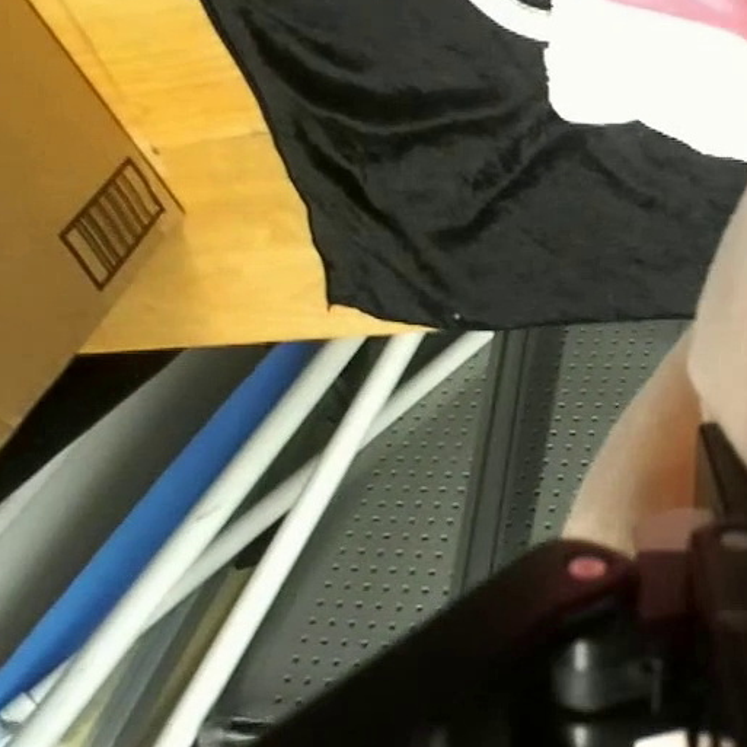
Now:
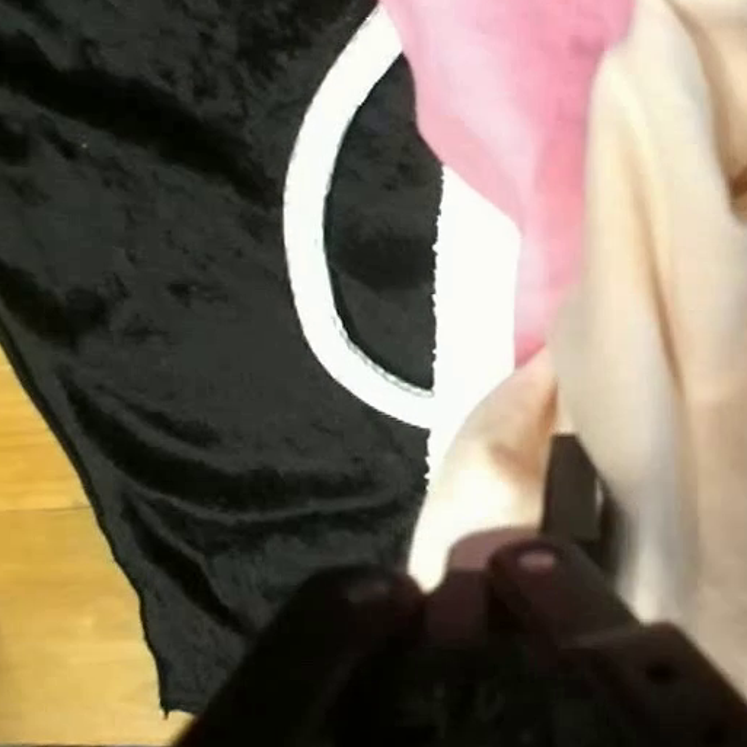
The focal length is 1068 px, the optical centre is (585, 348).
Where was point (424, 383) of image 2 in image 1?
[542, 4]
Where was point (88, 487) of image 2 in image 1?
[265, 114]
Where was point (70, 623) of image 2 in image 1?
[248, 237]
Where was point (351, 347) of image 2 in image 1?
out of view
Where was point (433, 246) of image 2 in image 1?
out of view
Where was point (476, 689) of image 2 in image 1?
on the gripper
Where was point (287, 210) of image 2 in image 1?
out of view
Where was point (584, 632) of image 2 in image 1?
on the gripper
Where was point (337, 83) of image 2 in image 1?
out of view
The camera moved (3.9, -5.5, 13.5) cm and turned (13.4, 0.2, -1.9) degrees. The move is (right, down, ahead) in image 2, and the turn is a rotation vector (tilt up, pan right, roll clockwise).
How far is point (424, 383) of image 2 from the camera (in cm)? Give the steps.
Same point in image 1: (542, 4)
Lens distortion: small
Corrected for the turn = (542, 4) rotated by (-13.4, -0.2, 1.9) degrees = (547, 264)
Disparity in x = 547 − 424 = 123 px
Pixels from centre = 547 − 585 = -38 px
Depth = (focal length × move right − pixels from centre × move ahead) / disparity = (1068 × 3.9 − (-38) × 13.5) / 123 = (4165.2 − (-513)) / 123 = 4678.2 / 123 = 38.0 cm
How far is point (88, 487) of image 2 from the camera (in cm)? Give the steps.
Same point in image 1: (265, 114)
Lens distortion: small
Corrected for the turn = (265, 114) rotated by (-13.4, -0.2, 1.9) degrees = (272, 357)
Disparity in x = 272 − 88 = 184 px
Pixels from centre = 272 − 585 = -313 px
Depth = (focal length × move right − pixels from centre × move ahead) / disparity = (1068 × 3.9 − (-313) × 13.5) / 184 = (4165.2 − (-4225.5)) / 184 = 8390.7 / 184 = 45.6 cm
